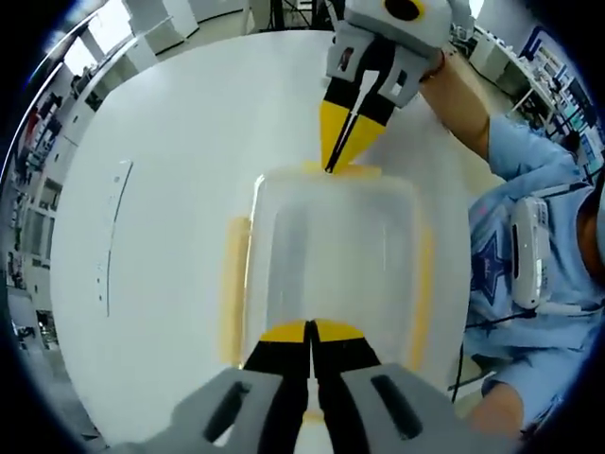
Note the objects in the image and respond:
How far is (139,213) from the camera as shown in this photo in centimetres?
22.4

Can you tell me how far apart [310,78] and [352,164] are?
183 mm

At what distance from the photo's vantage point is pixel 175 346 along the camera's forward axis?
0.179m

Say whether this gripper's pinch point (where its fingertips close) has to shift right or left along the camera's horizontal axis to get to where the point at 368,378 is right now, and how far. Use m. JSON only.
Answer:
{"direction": "right", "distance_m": 0.021}

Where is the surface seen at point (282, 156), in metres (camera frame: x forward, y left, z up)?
(0.230, 0.031, 0.083)

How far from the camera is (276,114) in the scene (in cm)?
24.9

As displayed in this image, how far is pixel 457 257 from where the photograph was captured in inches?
7.59

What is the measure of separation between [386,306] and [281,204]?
15.8 centimetres

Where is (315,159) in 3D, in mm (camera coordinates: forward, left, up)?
(228, -9, 78)

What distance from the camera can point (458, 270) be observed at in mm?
189

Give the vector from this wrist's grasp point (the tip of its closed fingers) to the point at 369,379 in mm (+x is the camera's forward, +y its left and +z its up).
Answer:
(-79, -21, 3)

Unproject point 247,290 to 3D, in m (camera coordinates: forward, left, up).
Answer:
(0.195, 0.063, -0.068)

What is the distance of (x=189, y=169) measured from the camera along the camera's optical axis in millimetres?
234

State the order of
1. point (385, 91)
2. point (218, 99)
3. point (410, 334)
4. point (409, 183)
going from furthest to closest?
point (218, 99), point (409, 183), point (410, 334), point (385, 91)

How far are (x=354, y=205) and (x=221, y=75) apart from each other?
0.366m

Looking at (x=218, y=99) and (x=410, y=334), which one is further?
(x=218, y=99)

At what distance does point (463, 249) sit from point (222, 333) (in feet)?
1.002

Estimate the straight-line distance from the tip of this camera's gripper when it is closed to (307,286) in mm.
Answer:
71

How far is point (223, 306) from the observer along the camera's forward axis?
0.629 feet

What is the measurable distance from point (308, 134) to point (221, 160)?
0.386ft

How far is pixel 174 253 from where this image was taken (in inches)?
8.19

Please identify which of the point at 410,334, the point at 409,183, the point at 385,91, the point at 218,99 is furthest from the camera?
the point at 218,99

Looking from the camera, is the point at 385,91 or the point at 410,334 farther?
the point at 410,334

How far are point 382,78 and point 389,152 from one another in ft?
0.421

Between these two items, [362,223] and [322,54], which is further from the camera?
[322,54]

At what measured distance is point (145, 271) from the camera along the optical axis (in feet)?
0.666

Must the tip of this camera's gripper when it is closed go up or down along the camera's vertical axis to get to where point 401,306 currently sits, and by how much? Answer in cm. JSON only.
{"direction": "down", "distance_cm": 3.7}
